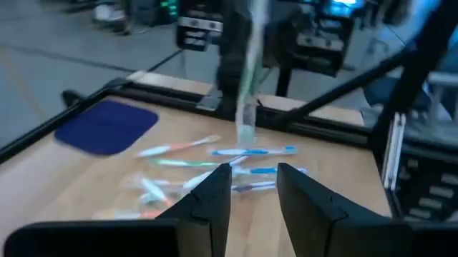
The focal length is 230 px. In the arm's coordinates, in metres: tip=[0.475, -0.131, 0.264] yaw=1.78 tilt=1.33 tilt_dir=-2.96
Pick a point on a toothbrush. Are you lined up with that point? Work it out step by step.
Toothbrush: pixel (162, 149)
Spot straight below the gripper: below the image
Offset right in the image ≈ -0.135 m
Offset up in the image ≈ 0.310 m
Image right, in the arm's axes = (cos(yaw), sin(yaw)) = (cos(1.78), sin(1.78)) = (-0.208, 0.978)
Image up, in the arm's axes = (-sin(yaw), cos(yaw)) = (-0.978, -0.208)
Move = offset right × image right + offset up × image up = -0.135 × (-0.208, 0.978) + 0.310 × (-0.978, -0.208) = (-0.275, -0.197) m
Target = tip + move = (0.475, -0.131) + (-0.275, -0.197) = (0.200, -0.328) m
Length of the move = √((-0.275)² + (-0.197)²) = 0.338 m
Lined up (within 0.02 m)? 0.338 ≥ 0.02, so no
